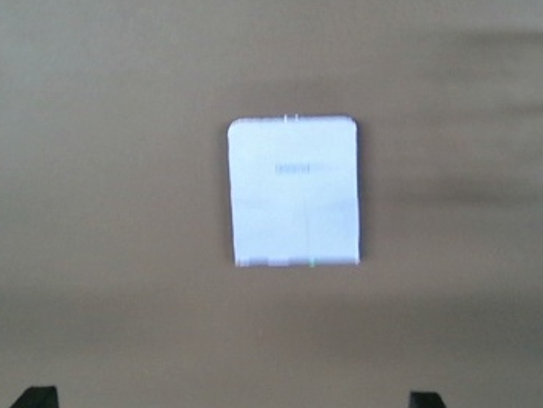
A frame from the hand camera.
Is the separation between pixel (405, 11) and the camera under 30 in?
yes
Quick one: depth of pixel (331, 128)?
approximately 13.7 in
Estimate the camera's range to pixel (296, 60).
approximately 13.7 in
